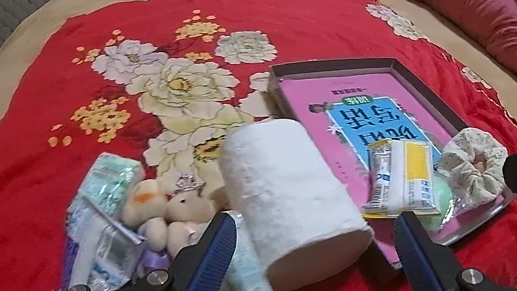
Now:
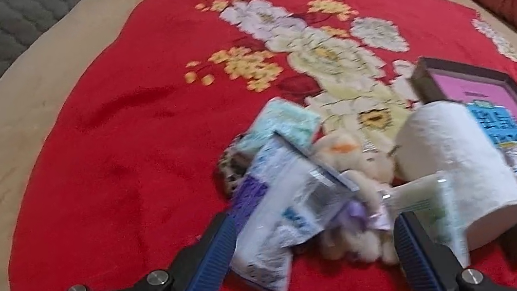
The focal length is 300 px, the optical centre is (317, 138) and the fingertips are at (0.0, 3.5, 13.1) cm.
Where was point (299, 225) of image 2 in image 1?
[106, 278]
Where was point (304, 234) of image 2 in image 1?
[112, 285]
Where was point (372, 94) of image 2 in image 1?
[213, 121]
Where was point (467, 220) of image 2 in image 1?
[263, 263]
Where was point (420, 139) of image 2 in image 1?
[228, 171]
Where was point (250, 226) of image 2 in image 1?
[72, 282]
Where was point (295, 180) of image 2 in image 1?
[94, 238]
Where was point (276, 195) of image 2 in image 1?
[83, 253]
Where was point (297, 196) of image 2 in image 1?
[99, 252]
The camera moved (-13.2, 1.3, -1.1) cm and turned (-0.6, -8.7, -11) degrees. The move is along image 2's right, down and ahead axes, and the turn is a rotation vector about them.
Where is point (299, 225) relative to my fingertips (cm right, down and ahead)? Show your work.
In image 1: (106, 278)
Lens distortion: too large to triangulate
Depth by eye ≈ 19.6 cm
Right of the camera ≈ -1.2 cm
Down from the camera ≈ 5.9 cm
Offset = (right, down, depth) − fingertips = (-1.2, 5.9, 19.6) − (0.0, 3.5, 13.1) = (-1.2, 2.4, 6.5) cm
Between the fingers? no
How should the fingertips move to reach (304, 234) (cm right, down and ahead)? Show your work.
In image 1: (112, 285)
Lens distortion: too large to triangulate
Depth by eye ≈ 19.5 cm
Right of the camera ≈ -0.9 cm
Down from the camera ≈ 6.4 cm
Offset = (right, down, depth) − fingertips = (-0.9, 6.4, 19.5) − (0.0, 3.5, 13.1) = (-0.9, 2.9, 6.4) cm
Between the fingers? no
